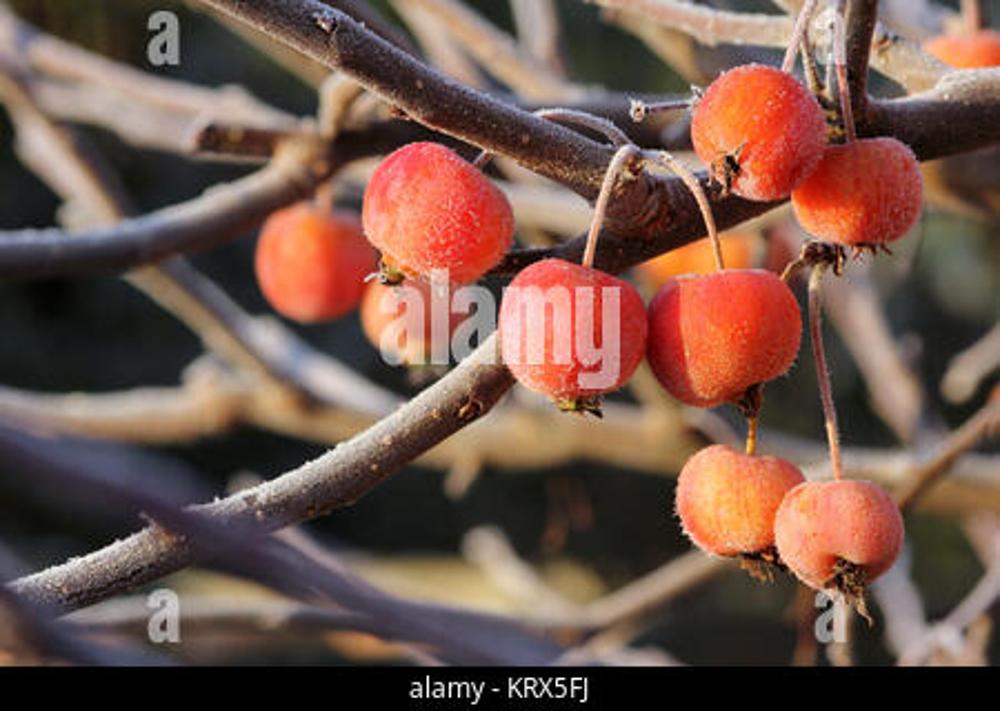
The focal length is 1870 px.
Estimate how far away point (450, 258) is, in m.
0.29
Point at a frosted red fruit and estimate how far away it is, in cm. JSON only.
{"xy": [723, 334], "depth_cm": 28.3}
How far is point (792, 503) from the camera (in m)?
0.30
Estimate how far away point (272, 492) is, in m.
0.29
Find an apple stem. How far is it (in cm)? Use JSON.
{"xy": [823, 369], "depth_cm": 30.8}
